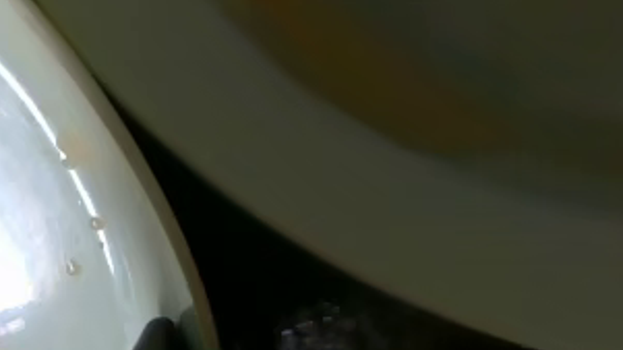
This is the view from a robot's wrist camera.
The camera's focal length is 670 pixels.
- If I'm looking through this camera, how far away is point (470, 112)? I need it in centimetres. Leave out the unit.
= 9.3
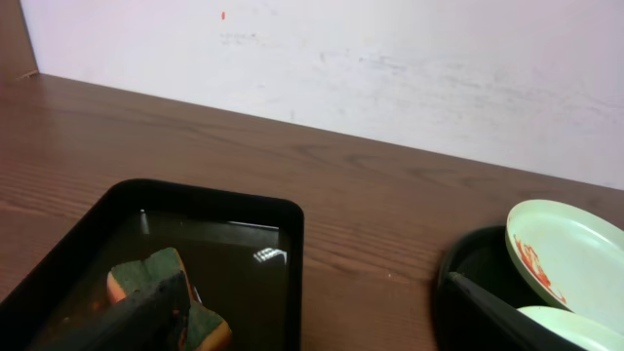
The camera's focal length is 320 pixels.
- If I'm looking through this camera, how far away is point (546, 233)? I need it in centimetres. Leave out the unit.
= 39.8
